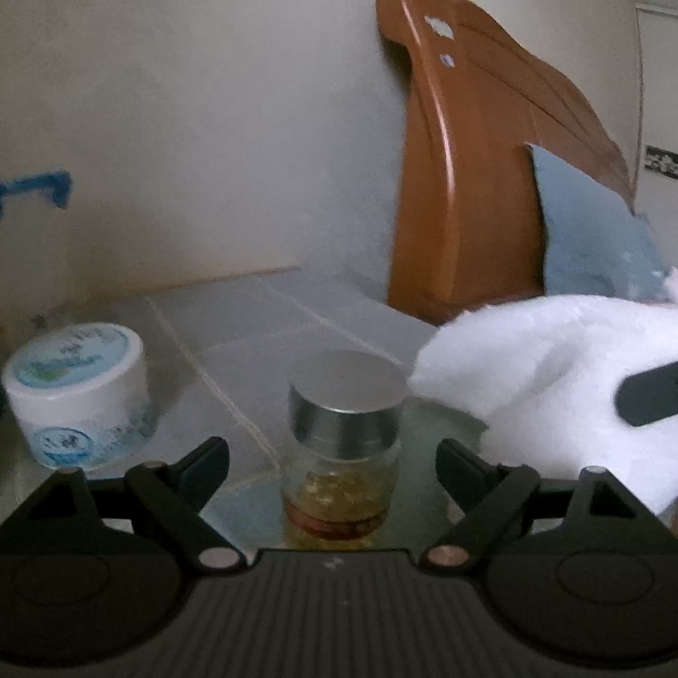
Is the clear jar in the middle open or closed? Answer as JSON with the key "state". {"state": "closed"}
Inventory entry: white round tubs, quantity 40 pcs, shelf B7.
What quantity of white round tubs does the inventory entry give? The entry gives a quantity of 40 pcs.
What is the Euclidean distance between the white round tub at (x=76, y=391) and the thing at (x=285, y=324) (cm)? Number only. 24.8
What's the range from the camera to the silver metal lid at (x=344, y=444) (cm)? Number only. 11.4
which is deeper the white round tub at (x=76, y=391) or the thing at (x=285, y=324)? thing at (x=285, y=324)
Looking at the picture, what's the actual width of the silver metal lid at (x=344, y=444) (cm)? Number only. 3.5
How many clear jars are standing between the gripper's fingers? One jar
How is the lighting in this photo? The lighting is rather dim, with the wall and surface looking dull and grey.
